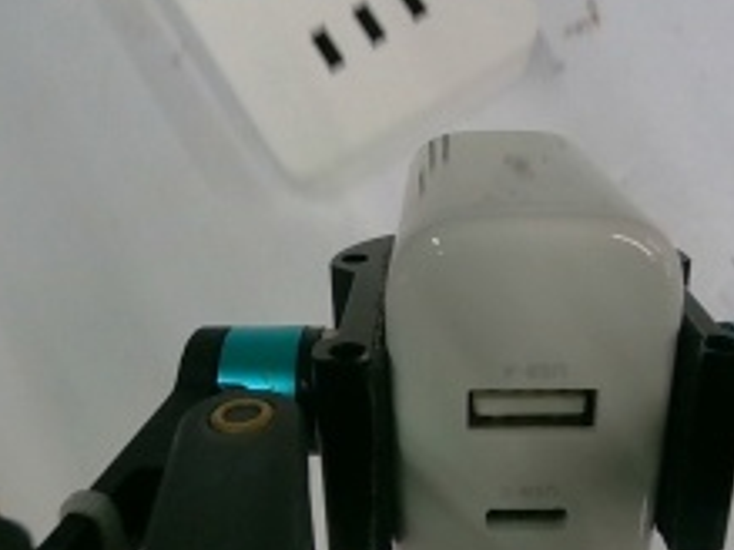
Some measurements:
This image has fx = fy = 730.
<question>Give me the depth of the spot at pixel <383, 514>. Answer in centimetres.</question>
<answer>8.8 centimetres</answer>
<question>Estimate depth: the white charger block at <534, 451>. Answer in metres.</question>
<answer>0.084 metres</answer>
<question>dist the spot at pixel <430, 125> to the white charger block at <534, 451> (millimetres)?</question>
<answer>153 millimetres</answer>
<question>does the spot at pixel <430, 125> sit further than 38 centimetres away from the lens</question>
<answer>no</answer>
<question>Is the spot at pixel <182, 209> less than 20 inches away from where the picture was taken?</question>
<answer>yes</answer>
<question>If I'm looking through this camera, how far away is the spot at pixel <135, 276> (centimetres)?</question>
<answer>23.8 centimetres</answer>
